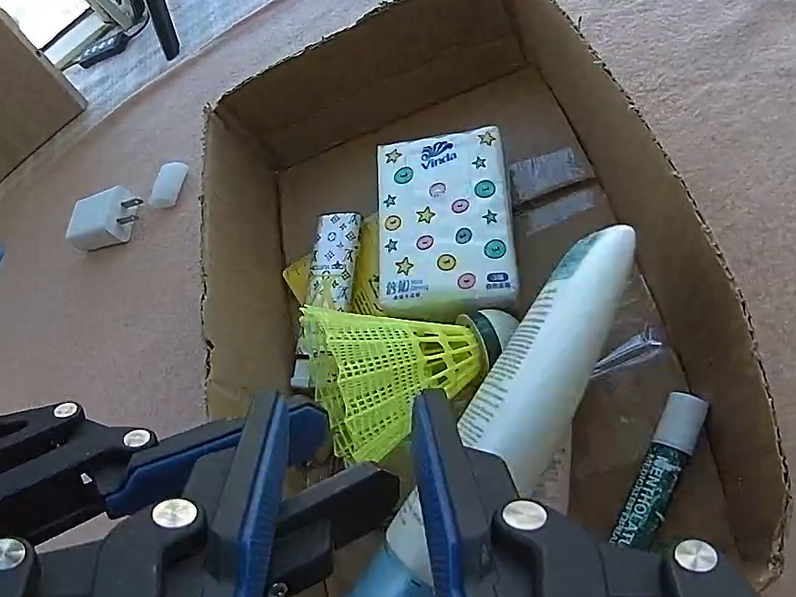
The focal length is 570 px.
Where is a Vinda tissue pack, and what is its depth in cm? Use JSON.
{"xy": [447, 220], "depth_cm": 21.9}
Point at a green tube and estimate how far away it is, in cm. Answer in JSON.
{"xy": [660, 474], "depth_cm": 15.4}
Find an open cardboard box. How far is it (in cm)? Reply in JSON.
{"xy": [666, 223], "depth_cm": 17.0}
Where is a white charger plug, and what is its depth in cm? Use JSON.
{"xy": [101, 220], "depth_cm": 35.2}
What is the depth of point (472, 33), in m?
0.260
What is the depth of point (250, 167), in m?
0.292
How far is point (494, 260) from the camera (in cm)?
20.7
